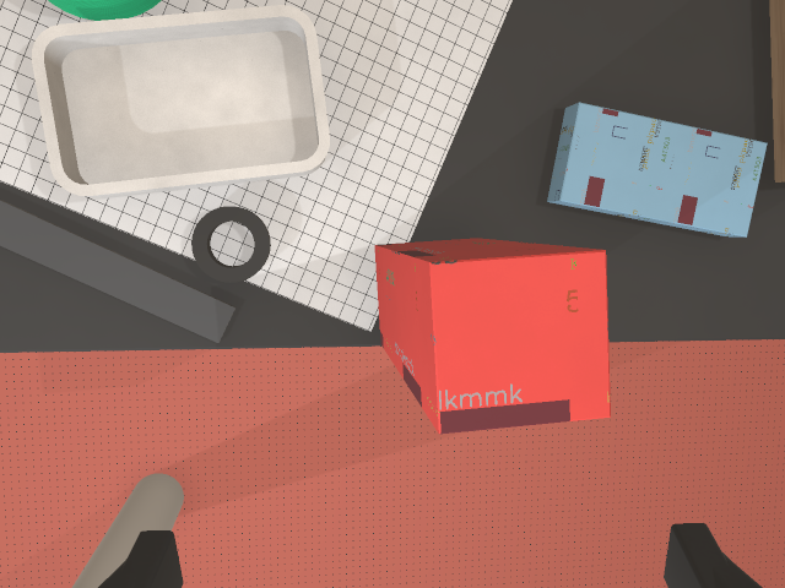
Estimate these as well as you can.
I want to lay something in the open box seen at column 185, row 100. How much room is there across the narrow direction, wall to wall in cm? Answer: 9.2 cm
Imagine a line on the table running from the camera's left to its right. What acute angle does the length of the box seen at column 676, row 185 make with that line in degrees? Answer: 10 deg
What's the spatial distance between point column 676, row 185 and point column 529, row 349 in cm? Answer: 27.7 cm
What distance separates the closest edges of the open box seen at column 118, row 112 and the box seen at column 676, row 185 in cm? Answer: 16.7 cm
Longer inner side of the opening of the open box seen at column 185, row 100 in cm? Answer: 16.3 cm
